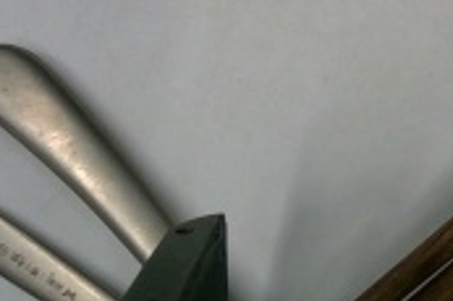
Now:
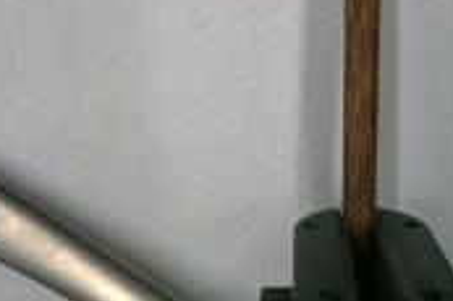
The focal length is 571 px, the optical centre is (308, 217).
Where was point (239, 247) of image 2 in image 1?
[291, 265]
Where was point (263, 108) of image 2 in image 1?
[351, 161]
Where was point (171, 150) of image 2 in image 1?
[265, 168]
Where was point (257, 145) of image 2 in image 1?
[337, 189]
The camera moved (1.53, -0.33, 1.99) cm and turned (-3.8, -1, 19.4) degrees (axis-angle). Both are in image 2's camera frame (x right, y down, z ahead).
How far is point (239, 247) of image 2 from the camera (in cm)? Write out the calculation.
Same point in image 1: (291, 265)
Lens distortion: small
Corrected for the turn = (291, 265) rotated by (3.8, 1, -19.4) degrees = (311, 229)
Shift in x = 311 - 239 = 72 px
Pixels from centre = 311 - 308 = 3 px
Depth = (focal length · move right - pixels from centre · move ahead) / shift = (571 · 1.53 - 3 · 1.99) / 72 = (873.63 - 5.97) / 72 = 867.66 / 72 = 12.1 cm
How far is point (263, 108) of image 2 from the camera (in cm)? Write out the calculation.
Same point in image 1: (351, 161)
Lens distortion: small
Corrected for the turn = (351, 161) rotated by (3.8, 1, -19.4) degrees = (334, 110)
Shift in x = 334 - 263 = 71 px
Pixels from centre = 334 - 308 = 26 px
Depth = (focal length · move right - pixels from centre · move ahead) / shift = (571 · 1.53 - 26 · 1.99) / 71 = (873.63 - 51.74) / 71 = 821.89 / 71 = 11.6 cm
